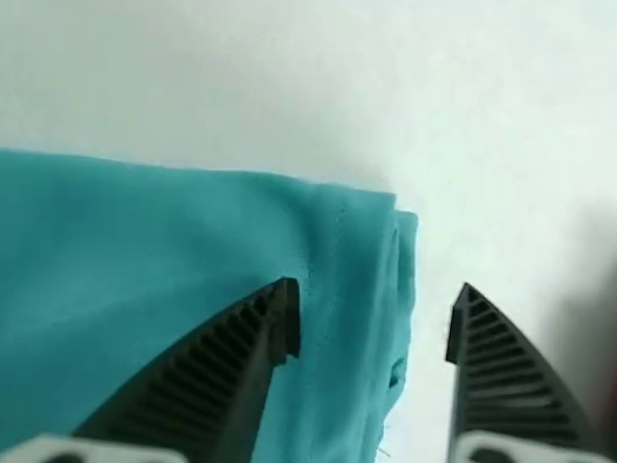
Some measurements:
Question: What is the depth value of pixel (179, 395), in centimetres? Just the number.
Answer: 9

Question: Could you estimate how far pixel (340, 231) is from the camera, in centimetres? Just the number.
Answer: 15

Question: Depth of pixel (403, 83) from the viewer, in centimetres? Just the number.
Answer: 17

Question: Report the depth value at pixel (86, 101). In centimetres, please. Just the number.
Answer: 17

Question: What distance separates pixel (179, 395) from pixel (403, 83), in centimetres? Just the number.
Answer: 12

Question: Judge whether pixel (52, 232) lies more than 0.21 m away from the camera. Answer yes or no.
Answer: No

